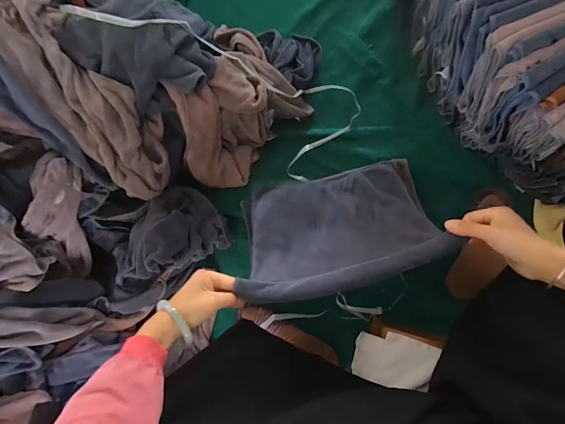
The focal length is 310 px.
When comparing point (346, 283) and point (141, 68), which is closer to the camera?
point (346, 283)

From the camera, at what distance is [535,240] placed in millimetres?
343

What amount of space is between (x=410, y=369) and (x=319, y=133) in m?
0.494

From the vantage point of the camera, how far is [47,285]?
1.908 ft

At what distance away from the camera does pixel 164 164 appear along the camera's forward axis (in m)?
0.618

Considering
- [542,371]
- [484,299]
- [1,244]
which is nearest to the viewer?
[542,371]

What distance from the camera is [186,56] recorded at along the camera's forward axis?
1.912ft

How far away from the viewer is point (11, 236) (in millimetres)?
534

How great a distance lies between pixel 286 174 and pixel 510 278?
0.456 metres

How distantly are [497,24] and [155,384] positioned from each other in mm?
567

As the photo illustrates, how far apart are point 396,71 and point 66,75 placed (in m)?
0.652

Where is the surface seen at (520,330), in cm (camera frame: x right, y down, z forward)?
(29.5, 14.6, 35.7)

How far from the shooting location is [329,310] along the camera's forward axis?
63.0 centimetres

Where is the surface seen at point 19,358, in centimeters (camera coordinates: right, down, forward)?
(-43.6, 24.7, 54.6)

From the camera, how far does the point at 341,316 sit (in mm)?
626

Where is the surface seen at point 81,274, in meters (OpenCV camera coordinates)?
(-0.395, 0.126, 0.651)

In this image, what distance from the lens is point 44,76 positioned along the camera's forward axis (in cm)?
58.3

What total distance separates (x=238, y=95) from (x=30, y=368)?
1.982 ft

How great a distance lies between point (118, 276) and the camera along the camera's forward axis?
2.027 feet

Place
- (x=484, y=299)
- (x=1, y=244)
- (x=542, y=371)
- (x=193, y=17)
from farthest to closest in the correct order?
(x=193, y=17) > (x=1, y=244) > (x=484, y=299) > (x=542, y=371)

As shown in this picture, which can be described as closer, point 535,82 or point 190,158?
point 535,82

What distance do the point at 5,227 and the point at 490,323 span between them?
2.398 feet

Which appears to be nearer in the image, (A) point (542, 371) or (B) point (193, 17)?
(A) point (542, 371)
